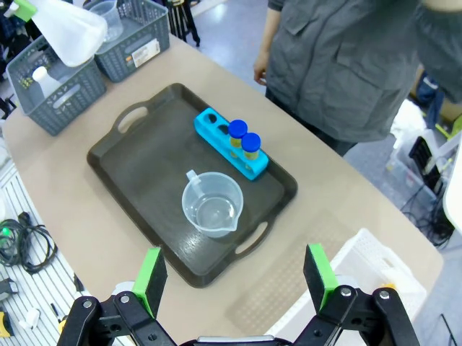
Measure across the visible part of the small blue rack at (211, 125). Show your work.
True span ≈ 17.3 cm
Edge pixels: (199, 114), (262, 171)
Span in the image = sqrt((262 - 199)^2 + (171 - 114)^2) = 85 px
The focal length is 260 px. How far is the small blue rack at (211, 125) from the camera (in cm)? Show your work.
Depth = focal length * true span / span in the image = 260 * 17.3 / 85 = 52.9 cm
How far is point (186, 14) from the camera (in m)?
1.522
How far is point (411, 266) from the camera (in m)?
0.469
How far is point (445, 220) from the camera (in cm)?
131.4
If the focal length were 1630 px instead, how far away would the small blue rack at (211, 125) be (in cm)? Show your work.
Depth = focal length * true span / span in the image = 1630 * 17.3 / 85 = 331.8 cm
